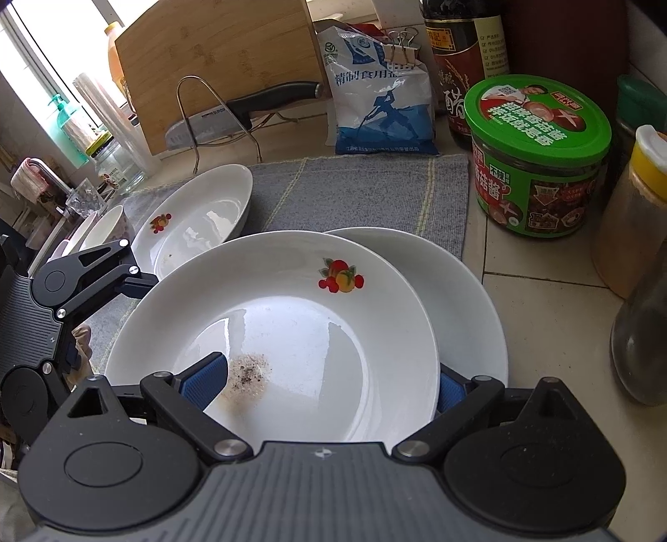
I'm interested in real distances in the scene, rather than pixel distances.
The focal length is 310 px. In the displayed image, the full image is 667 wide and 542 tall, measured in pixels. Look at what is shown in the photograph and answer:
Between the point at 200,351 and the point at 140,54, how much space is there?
499mm

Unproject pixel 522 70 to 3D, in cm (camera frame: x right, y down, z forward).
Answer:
(15.9, -17.2, 16.3)

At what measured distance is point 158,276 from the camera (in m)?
0.311

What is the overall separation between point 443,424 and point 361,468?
25mm

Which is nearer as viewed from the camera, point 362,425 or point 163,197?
point 362,425

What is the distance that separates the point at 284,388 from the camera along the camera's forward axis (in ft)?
0.490

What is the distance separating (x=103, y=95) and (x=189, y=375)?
2.107 feet

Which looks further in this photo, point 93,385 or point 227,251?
point 227,251

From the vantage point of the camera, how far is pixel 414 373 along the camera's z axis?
0.118 m

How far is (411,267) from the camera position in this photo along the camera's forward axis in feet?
0.519

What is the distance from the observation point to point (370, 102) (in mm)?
258

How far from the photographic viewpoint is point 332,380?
0.146m

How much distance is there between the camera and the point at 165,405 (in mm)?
70

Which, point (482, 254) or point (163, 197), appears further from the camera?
point (163, 197)

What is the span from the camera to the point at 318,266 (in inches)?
6.65

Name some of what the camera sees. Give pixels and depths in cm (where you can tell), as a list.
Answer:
- tiled counter (542, 334): 14.6 cm
- grey mat (359, 192): 26.6 cm
- spice shaker (634, 209)
- green jar (538, 154): 12.3 cm

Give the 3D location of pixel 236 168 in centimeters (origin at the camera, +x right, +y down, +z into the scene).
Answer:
(-9.6, -13.1, 31.9)

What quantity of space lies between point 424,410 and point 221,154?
47.6 cm
